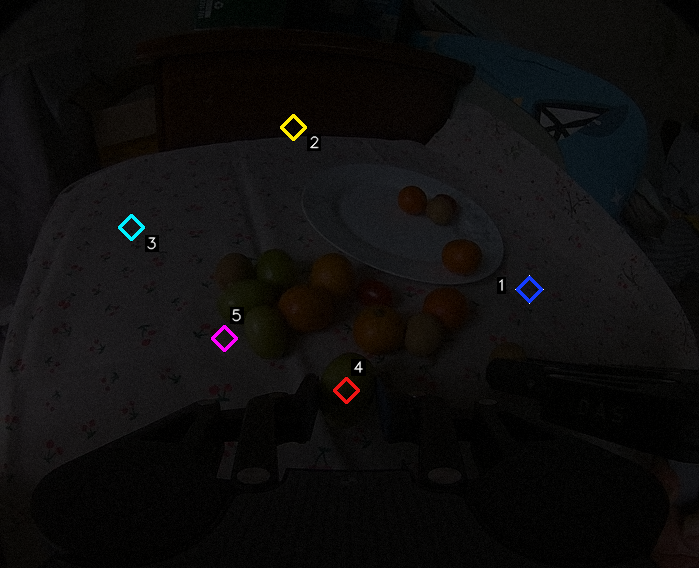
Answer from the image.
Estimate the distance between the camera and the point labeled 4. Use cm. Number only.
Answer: 13.8
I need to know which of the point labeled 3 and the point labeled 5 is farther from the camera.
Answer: point labeled 3
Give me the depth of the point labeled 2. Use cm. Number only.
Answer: 41.2
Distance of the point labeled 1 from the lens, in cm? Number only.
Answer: 27.6
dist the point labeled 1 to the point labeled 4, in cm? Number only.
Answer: 22.5
